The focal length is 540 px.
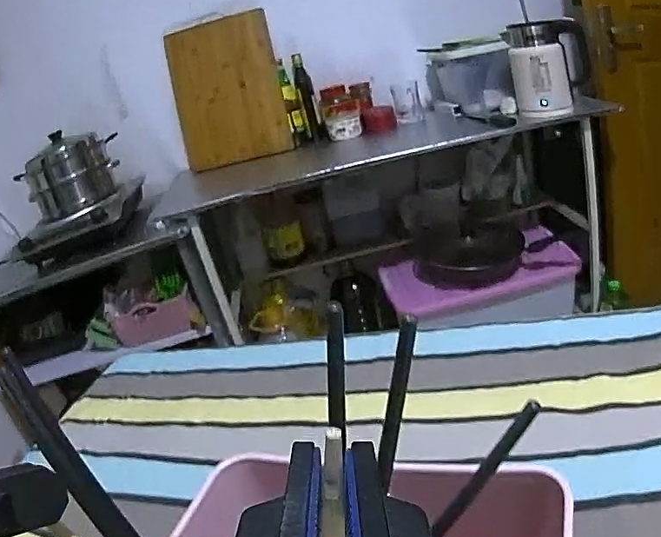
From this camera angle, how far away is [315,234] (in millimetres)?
1590

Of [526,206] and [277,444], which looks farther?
[526,206]

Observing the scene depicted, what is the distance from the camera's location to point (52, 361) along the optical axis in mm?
1308

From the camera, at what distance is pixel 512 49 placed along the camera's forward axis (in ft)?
3.85

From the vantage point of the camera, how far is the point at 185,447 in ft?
1.45

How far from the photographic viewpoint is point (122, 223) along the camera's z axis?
50.16 inches

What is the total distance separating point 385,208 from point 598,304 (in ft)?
2.27

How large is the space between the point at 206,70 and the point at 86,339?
82.9cm

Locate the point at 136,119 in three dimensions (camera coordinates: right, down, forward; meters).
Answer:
(-0.587, -0.466, 1.525)

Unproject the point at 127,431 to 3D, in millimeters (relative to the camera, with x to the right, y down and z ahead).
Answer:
(-202, 158, 486)

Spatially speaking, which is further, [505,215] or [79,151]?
[505,215]

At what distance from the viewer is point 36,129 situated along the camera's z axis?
148.2cm

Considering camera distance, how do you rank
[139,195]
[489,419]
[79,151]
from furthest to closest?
[139,195]
[79,151]
[489,419]

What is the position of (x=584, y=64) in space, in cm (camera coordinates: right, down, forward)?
(62.6, -52.0, 115.7)

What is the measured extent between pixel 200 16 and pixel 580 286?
53.46 inches

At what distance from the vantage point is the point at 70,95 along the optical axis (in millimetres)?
1465

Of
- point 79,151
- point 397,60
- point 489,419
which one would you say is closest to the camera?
point 489,419

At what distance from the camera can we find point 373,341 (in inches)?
21.63

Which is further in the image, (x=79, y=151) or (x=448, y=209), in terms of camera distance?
(x=448, y=209)

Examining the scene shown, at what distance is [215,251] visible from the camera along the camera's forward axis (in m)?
1.38

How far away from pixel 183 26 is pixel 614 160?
51.11 inches

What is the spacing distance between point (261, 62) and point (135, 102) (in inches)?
15.98

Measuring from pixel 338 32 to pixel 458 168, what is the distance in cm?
54.6
